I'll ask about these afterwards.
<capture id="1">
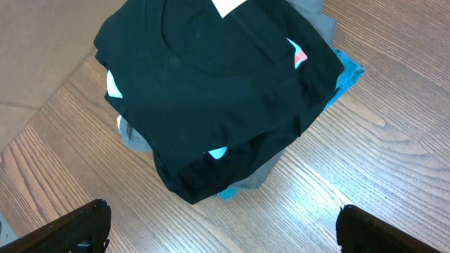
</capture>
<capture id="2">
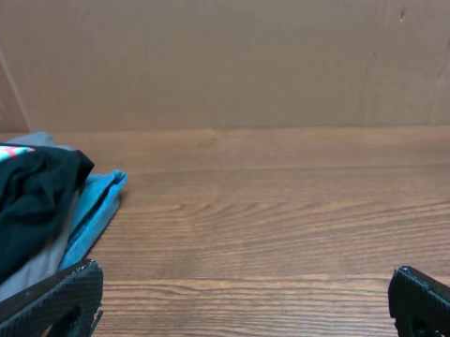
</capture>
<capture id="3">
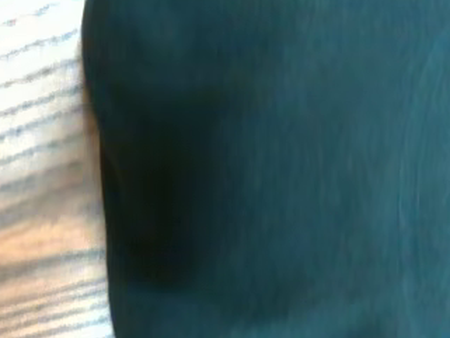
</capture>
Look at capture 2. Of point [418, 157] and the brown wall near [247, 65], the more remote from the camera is the brown wall near [247, 65].
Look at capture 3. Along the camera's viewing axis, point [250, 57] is 13.9cm out.
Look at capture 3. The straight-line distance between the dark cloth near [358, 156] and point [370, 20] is 4.2cm.
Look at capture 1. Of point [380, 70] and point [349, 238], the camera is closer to point [349, 238].
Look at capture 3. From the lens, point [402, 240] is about 15.4cm away.
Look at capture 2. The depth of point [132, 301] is 28.5cm.
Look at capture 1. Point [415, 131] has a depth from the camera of 34.4cm.
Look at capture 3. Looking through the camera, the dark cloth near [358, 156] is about 14.7cm away.
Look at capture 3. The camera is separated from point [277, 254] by 14.5cm.
